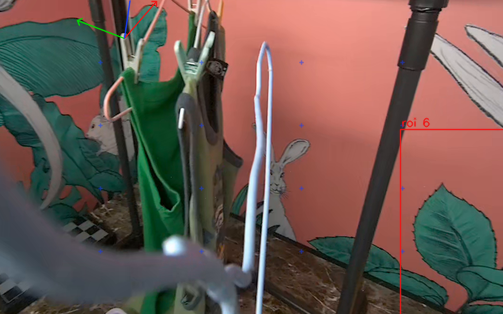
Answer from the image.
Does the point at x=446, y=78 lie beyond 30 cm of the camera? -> Yep.
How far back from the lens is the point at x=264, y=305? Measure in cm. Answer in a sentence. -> The range from the camera to the point at x=264, y=305 is 71.5 cm.
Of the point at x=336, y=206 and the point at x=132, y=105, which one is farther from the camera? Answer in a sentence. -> Of the point at x=132, y=105 and the point at x=336, y=206, the one sitting further away is the point at x=336, y=206.
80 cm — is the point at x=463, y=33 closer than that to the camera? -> Yep.
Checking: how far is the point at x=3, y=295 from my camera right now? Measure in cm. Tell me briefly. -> The depth of the point at x=3, y=295 is 66.8 cm.
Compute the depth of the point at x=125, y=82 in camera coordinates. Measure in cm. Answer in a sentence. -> Seen from the camera, the point at x=125, y=82 lies at a depth of 36.7 cm.
